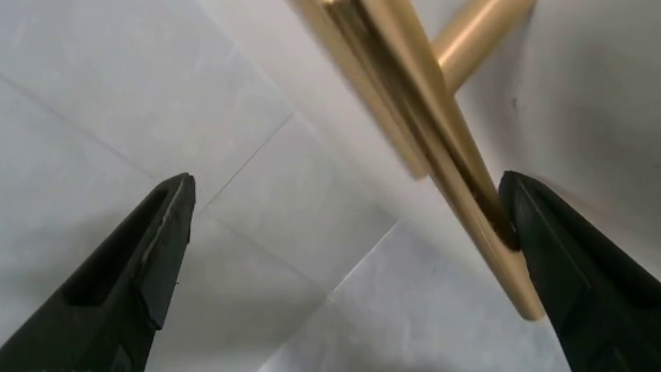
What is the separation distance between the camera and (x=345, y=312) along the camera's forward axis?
0.82 meters

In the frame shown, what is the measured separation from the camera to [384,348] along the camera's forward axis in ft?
2.45

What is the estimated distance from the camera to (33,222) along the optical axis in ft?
1.63

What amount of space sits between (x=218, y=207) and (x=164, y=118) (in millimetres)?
168

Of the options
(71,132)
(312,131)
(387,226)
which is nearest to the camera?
(71,132)

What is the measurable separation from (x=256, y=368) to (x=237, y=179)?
485mm

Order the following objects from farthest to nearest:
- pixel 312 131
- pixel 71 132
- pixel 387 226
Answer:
pixel 387 226 > pixel 312 131 > pixel 71 132

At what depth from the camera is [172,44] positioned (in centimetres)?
47.5

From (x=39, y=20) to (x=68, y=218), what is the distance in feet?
0.81

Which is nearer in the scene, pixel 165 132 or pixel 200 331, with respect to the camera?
pixel 165 132

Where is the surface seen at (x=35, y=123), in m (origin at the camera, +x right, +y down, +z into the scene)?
(-0.334, -0.071, 0.444)

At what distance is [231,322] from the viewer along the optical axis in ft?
2.50

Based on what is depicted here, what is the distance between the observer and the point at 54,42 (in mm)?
417

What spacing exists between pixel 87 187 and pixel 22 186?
68mm

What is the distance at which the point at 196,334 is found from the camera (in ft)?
2.42

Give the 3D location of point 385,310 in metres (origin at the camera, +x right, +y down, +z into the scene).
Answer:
(0.109, 0.244, 0.781)

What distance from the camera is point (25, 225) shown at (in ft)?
1.62

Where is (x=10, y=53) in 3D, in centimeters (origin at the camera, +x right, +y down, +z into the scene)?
(-33.0, -13.7, 40.5)

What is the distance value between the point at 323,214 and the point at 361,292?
209mm

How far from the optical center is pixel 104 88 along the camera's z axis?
0.46 metres

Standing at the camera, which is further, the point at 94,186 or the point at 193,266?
the point at 193,266

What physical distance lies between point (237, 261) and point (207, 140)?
23.9 cm

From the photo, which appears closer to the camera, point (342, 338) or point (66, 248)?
point (66, 248)
